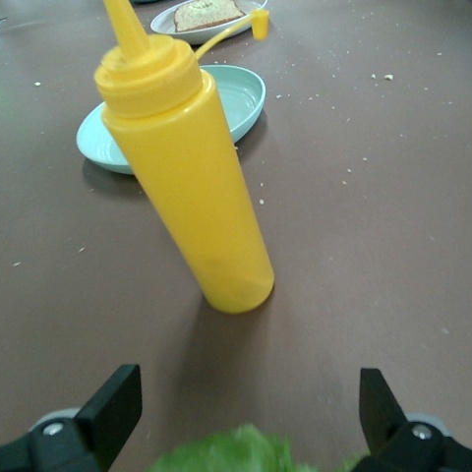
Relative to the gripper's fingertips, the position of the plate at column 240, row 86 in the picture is higher.
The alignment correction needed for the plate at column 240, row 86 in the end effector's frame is 1.2 inches left and 7.8 inches up.
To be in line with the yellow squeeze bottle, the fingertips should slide 1.2 inches left.
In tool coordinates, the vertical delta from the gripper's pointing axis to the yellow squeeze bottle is 4.2 inches up.
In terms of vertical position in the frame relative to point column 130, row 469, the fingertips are further up.
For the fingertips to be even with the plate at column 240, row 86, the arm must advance 11.4 inches.
